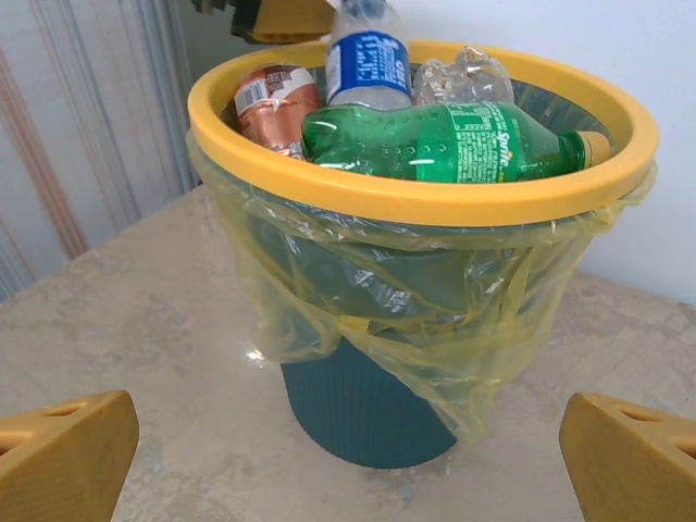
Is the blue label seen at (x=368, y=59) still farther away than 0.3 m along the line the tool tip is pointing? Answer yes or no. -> no
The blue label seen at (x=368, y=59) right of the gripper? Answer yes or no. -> yes
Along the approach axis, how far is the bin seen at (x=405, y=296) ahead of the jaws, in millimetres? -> 115 mm
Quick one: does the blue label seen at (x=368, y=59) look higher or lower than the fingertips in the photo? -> higher
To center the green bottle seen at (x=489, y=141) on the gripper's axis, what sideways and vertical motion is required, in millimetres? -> 62 mm to the right, 33 mm up
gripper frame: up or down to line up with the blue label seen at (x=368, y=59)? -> up
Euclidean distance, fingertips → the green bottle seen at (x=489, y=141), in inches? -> 5.7 in
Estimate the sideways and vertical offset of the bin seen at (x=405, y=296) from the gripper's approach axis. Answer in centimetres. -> 2.8 cm to the right, 4.1 cm down
